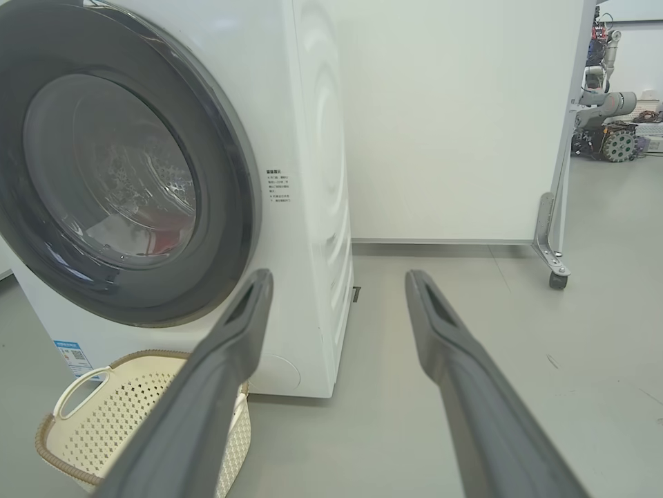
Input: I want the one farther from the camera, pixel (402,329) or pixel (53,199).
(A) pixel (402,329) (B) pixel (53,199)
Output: A
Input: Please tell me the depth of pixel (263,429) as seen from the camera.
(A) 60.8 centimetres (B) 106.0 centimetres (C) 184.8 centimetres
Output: A
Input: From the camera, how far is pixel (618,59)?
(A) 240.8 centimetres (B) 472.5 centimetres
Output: A
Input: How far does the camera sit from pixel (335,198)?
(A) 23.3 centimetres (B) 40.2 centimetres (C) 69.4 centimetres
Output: C
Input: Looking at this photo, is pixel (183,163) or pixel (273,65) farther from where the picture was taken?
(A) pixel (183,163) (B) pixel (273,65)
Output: A
